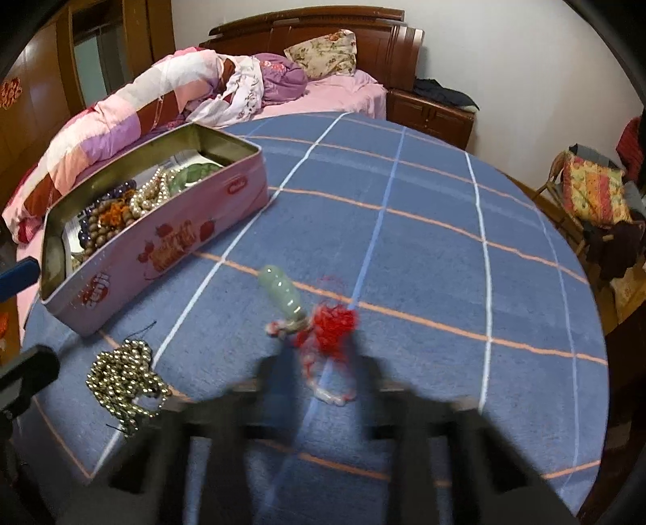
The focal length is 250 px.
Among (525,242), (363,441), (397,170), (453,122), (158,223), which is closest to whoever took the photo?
(363,441)

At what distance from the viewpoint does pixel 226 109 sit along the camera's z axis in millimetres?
675

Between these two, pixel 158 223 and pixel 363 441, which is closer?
pixel 363 441

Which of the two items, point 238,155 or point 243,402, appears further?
point 238,155

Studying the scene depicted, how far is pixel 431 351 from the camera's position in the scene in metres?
0.12

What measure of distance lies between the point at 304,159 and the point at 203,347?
0.20 m

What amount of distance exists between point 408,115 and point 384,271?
1.47 meters

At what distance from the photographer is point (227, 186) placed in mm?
156

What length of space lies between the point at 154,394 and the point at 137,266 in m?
0.08

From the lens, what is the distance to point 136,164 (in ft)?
0.65

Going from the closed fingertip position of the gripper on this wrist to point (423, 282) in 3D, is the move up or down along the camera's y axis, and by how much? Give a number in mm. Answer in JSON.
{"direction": "up", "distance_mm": 33}

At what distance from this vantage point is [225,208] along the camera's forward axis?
0.17m

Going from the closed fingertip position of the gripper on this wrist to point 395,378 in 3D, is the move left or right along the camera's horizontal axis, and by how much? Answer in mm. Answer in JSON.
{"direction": "right", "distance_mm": 40}

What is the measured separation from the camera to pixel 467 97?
1.03 m

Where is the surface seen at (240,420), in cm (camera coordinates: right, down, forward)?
(-2.3, 4.4, 6.4)

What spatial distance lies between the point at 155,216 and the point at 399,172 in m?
0.22

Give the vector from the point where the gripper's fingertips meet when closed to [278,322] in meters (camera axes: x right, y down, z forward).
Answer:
(-0.021, -0.011, 0.004)

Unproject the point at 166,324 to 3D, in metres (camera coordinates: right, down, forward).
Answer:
(-0.092, 0.030, 0.130)

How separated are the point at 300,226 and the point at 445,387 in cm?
14.3

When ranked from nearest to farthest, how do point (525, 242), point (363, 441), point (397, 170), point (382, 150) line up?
point (363, 441)
point (525, 242)
point (397, 170)
point (382, 150)

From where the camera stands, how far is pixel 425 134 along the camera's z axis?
283 millimetres

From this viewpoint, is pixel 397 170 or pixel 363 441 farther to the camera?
pixel 397 170

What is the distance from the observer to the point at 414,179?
0.704 feet

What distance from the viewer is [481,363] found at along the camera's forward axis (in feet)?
0.38

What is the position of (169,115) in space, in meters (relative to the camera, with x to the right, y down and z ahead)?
(-0.522, -0.576, 0.631)

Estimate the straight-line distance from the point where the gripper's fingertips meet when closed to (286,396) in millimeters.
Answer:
33

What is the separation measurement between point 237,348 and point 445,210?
0.19 meters
